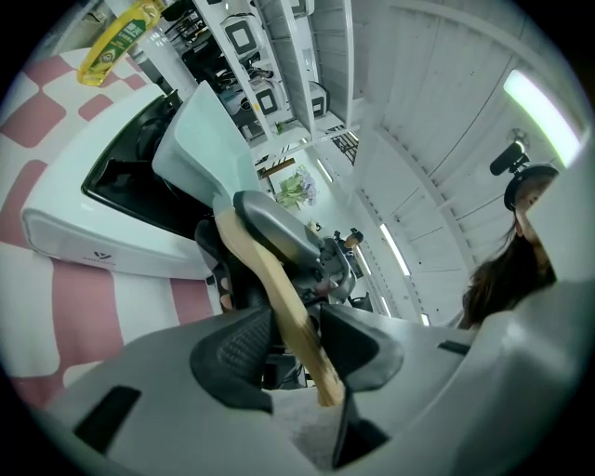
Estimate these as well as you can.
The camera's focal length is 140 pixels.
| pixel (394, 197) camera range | 2.51 m |
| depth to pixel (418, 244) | 2.30 m |
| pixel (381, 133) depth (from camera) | 1.87 m |
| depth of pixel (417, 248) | 2.36 m |
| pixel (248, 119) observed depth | 1.39 m |
